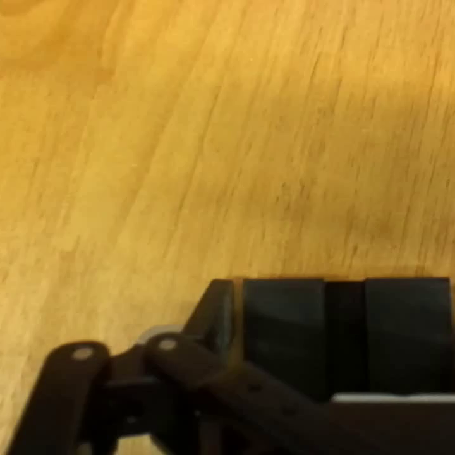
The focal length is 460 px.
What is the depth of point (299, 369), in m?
0.141
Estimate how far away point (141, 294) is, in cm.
16.1
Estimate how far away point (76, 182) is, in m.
0.171
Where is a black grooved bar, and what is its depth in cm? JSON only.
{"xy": [287, 328], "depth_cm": 14.4}
